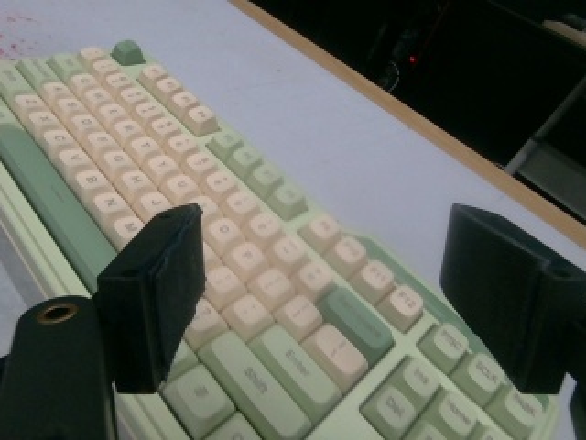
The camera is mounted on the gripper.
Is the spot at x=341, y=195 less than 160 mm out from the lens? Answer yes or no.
no
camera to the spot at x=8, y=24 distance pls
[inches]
13.3 in
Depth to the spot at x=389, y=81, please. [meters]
1.879 m
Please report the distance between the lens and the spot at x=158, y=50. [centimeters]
38.9 cm
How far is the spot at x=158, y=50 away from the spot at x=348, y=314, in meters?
0.333 m
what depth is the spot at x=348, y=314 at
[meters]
0.184 m
